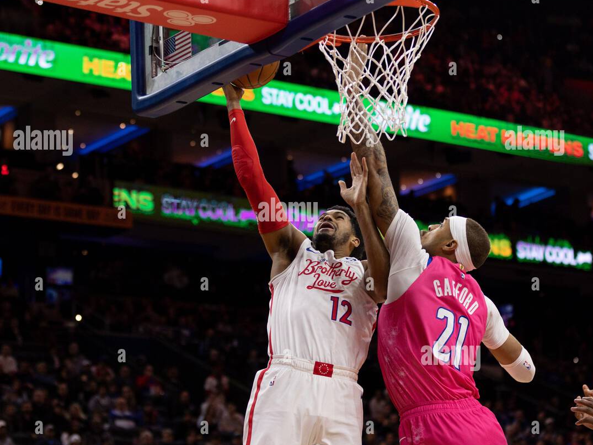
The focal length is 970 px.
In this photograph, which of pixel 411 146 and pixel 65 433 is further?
pixel 411 146

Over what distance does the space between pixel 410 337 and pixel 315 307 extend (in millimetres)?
548

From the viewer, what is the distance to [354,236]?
204 inches

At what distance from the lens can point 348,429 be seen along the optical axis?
461 centimetres

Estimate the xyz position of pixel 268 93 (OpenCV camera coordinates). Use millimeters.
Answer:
(-482, -2259, 17036)

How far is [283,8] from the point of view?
4093 mm

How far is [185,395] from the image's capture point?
13301 millimetres

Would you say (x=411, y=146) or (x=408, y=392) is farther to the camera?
(x=411, y=146)

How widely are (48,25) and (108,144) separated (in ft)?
19.4

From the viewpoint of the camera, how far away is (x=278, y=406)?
15.1 ft

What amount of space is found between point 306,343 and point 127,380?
9.34 m

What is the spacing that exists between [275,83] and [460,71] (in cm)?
494

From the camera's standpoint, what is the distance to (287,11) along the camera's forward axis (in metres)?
4.10

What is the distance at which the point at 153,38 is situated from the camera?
472 cm

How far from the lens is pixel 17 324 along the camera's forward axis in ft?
46.4

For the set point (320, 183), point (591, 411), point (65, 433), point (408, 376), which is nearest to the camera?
point (591, 411)

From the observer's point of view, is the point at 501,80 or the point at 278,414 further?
the point at 501,80

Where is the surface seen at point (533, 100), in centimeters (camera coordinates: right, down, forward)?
(502, -259, 2070)

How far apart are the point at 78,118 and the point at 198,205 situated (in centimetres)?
416

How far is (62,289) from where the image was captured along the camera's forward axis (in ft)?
53.7

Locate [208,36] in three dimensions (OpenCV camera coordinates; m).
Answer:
(-0.40, -0.85, 4.44)

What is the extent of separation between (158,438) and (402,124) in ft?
27.3

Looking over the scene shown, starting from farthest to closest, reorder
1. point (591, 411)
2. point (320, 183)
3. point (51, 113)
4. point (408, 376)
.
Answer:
point (320, 183)
point (51, 113)
point (408, 376)
point (591, 411)
